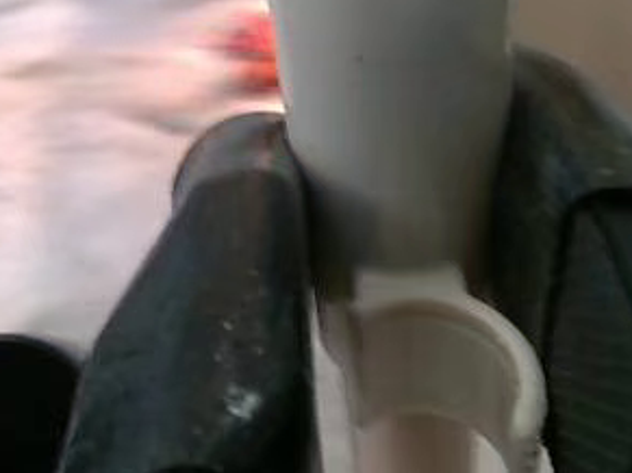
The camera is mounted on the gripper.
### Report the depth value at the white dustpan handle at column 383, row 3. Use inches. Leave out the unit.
2.7

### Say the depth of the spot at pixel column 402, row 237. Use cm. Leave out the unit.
7.9

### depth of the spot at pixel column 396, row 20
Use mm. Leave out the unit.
68

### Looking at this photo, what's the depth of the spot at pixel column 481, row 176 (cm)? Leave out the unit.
7.8

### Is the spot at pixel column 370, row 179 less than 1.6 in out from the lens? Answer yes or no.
no

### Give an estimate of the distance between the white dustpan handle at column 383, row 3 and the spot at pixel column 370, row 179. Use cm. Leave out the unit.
1.6

